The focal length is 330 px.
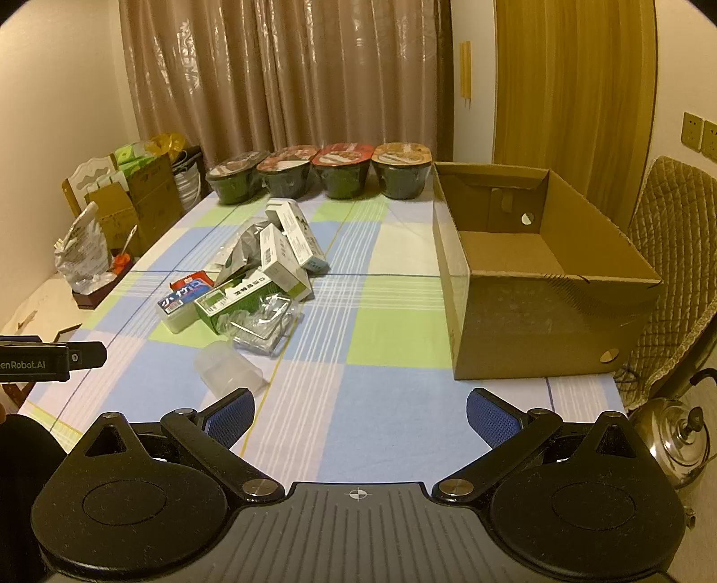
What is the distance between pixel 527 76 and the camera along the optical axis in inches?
23.08

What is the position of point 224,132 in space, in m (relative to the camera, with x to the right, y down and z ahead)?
(-0.724, -0.977, 1.555)

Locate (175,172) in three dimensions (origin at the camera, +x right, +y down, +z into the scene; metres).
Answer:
(-0.891, -0.682, 1.384)

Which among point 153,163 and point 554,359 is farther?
point 153,163

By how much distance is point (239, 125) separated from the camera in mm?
1480

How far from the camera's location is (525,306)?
261 millimetres

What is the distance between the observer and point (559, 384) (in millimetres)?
307

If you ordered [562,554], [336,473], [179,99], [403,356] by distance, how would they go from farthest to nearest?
1. [179,99]
2. [403,356]
3. [336,473]
4. [562,554]

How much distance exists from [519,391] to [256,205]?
26.56 inches

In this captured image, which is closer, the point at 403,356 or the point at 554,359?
the point at 554,359

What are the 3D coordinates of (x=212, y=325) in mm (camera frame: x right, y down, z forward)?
(-183, 18, 401)

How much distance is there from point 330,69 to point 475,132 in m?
0.87

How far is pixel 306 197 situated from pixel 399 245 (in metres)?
0.31

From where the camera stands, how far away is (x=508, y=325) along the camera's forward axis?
0.28m

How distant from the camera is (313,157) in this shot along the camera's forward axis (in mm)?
721

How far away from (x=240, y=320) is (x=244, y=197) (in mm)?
482

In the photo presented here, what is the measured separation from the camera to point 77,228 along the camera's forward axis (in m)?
0.92

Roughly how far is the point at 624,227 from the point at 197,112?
200.4 cm

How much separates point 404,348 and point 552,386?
17.1 cm

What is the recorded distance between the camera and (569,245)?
432 mm

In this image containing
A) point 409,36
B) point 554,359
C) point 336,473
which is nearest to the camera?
point 336,473

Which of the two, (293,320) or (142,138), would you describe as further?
(142,138)

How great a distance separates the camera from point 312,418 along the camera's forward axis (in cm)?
31.1
